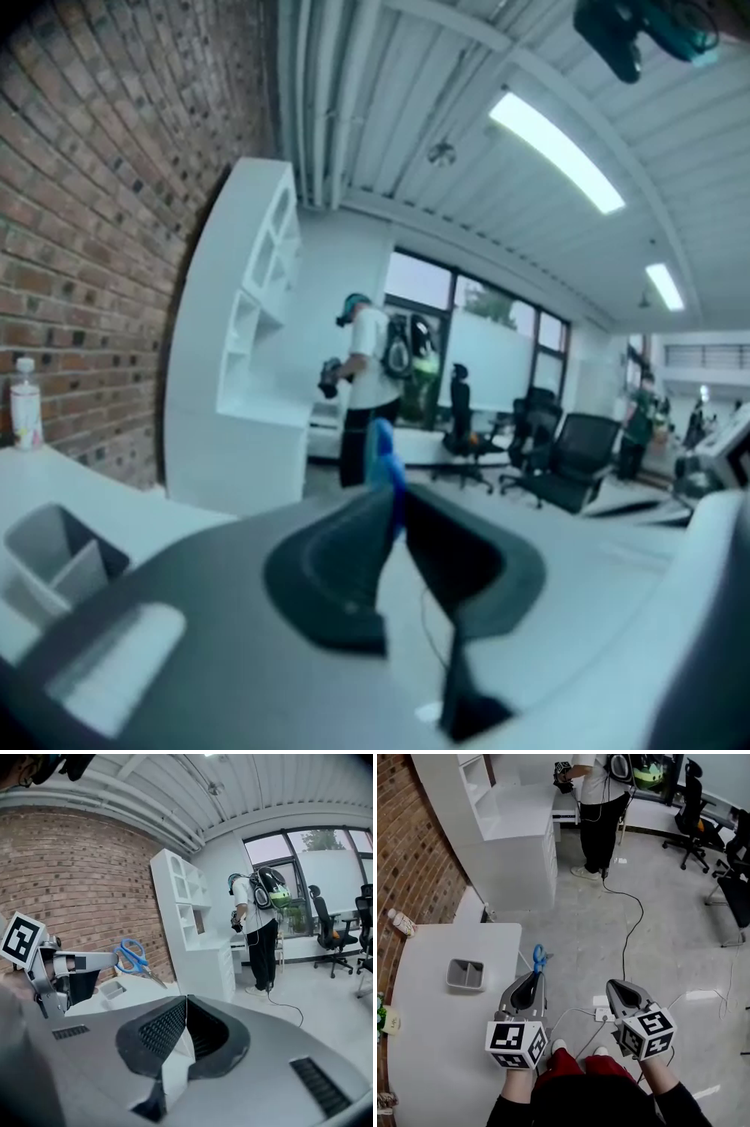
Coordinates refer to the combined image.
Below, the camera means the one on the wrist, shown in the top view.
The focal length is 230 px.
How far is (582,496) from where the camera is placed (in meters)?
0.986

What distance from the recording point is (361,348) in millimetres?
1188

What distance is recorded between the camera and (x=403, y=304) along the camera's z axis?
2556 mm

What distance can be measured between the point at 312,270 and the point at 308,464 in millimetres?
1877

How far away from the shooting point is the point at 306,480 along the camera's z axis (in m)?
1.783

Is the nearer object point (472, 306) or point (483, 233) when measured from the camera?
point (483, 233)

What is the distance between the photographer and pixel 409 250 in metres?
2.615

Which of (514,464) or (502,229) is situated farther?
(502,229)

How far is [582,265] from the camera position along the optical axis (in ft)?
7.193

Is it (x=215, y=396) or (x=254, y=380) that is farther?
(x=254, y=380)

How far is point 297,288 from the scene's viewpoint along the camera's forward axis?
2.015m

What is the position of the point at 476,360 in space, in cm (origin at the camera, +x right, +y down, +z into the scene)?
(136.5, -19.3, 286.6)

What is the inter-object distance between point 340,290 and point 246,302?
1.319 meters

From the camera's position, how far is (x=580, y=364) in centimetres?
309.1

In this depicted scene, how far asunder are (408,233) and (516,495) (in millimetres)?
3057

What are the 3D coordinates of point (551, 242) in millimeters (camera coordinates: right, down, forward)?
(2133, -1650, 2058)

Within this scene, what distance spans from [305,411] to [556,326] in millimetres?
4403
